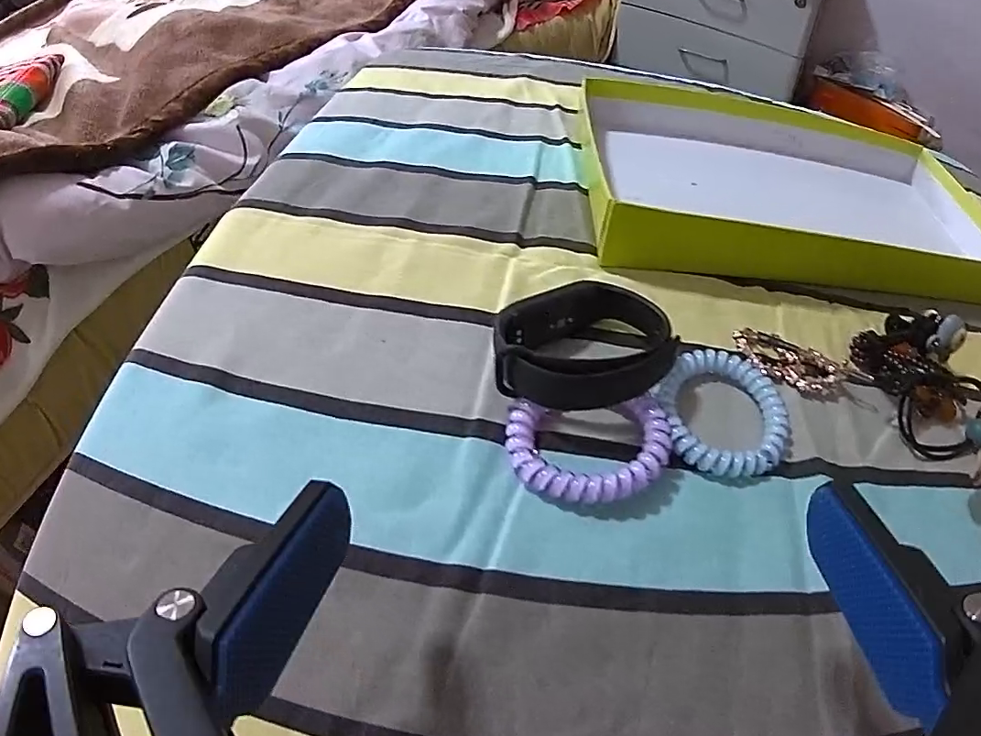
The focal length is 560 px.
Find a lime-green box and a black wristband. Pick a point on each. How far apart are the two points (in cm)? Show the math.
Lime-green box: at (699, 179), depth ≈ 31.9 cm
Black wristband: at (556, 381), depth ≈ 17.5 cm
Gap across the image ≈ 13.0 cm
Depth gap = 31.9 - 17.5 = 14.4 cm
Straight-line distance = √(gap across the image² + depth gap²) = √(13.0² + 14.4²) = 19.4 cm
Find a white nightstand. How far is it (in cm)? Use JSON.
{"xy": [703, 9], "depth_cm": 95.8}
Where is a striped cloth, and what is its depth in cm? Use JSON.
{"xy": [520, 687], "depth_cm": 12.5}
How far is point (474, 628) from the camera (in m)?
0.136
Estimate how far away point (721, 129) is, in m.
0.358
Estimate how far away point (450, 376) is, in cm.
19.6
